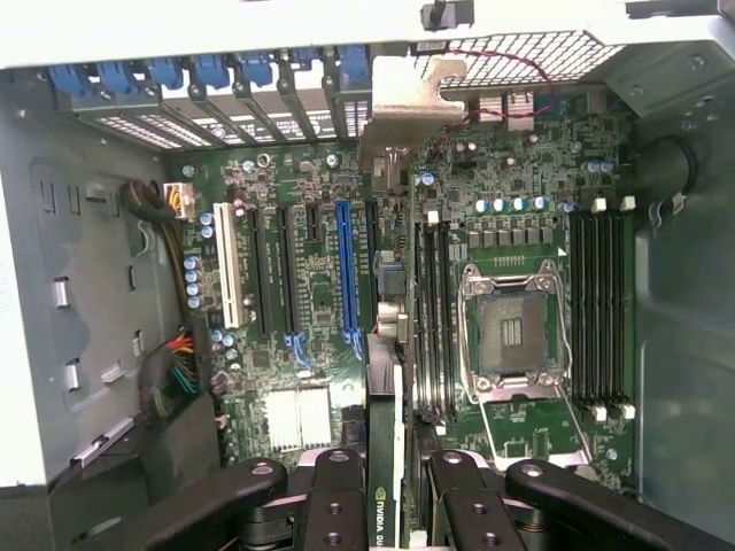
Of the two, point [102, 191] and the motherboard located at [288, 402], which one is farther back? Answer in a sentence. Between point [102, 191] and the motherboard located at [288, 402], the object deeper in the scene is the motherboard located at [288, 402].
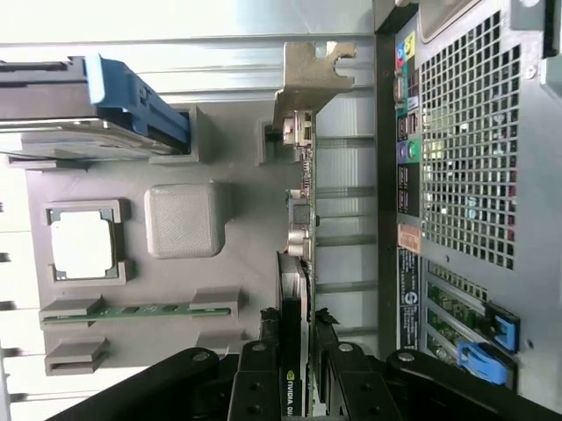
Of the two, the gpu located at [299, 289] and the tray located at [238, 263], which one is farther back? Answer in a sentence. Between the gpu located at [299, 289] and the tray located at [238, 263], the object deeper in the scene is the tray.
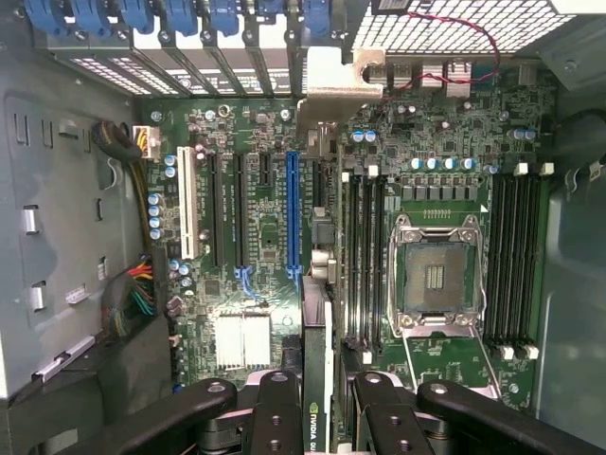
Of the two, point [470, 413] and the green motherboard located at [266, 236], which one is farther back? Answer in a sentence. Between point [470, 413] and the green motherboard located at [266, 236], the object deeper in the scene is the green motherboard located at [266, 236].
